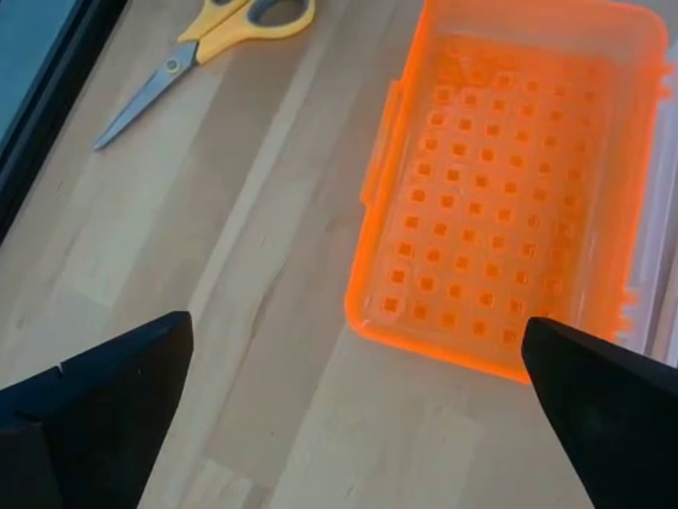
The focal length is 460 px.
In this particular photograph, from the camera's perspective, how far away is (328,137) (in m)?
0.30

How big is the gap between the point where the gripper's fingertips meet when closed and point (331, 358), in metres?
0.17

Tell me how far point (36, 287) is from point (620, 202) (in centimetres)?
36.4

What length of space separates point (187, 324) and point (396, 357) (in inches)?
7.16

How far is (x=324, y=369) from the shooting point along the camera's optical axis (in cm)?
26.9

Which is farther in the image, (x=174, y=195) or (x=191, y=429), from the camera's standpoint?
(x=174, y=195)

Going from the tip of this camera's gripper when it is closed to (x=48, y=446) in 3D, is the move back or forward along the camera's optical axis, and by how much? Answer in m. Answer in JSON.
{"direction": "back", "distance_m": 0.052}

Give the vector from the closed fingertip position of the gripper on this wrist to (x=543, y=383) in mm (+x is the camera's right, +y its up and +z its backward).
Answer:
(39, -8, 9)

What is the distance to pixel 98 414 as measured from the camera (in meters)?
0.07

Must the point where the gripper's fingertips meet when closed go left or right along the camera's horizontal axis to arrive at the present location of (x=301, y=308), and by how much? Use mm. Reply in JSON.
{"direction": "left", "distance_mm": 28}

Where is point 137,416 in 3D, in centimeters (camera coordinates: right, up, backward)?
(-3.6, -2.9, -8.0)

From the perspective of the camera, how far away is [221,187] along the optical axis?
0.982ft

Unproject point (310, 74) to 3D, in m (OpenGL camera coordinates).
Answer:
(-0.020, 0.122, -0.309)

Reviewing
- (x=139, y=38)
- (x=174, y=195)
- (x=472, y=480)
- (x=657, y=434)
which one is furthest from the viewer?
(x=139, y=38)

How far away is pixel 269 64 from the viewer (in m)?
0.32

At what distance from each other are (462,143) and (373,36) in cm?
9.9

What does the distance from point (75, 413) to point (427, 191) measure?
0.797 feet

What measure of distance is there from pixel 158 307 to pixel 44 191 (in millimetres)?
124

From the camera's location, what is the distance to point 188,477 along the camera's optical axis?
264 mm

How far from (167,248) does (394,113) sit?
0.17 metres

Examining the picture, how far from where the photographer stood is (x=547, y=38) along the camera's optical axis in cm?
27.8

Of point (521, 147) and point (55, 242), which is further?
point (55, 242)

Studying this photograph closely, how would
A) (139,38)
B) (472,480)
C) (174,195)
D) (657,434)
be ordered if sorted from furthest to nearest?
(139,38), (174,195), (472,480), (657,434)

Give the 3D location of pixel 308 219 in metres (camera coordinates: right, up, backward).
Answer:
(-0.019, 0.022, -0.289)

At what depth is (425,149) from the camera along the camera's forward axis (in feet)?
0.94

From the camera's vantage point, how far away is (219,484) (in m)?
0.26

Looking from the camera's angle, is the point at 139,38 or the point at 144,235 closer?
the point at 144,235
